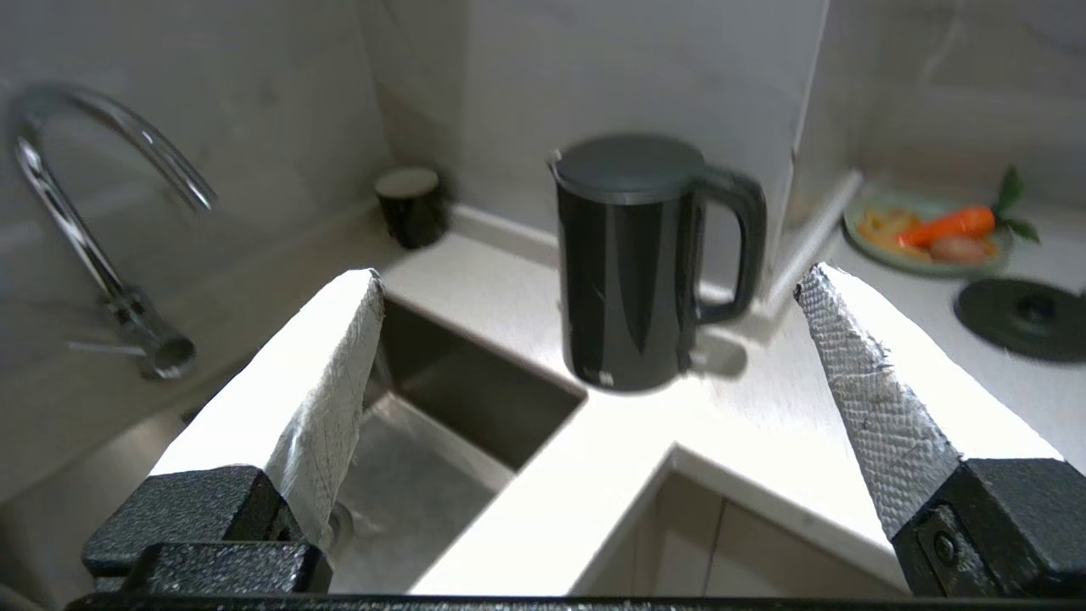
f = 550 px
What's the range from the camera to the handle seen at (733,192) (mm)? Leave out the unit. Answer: 416
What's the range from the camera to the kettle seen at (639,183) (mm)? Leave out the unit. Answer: 421
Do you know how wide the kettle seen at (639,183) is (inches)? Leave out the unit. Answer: 6.5
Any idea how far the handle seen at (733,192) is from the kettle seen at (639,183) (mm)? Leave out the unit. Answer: 71
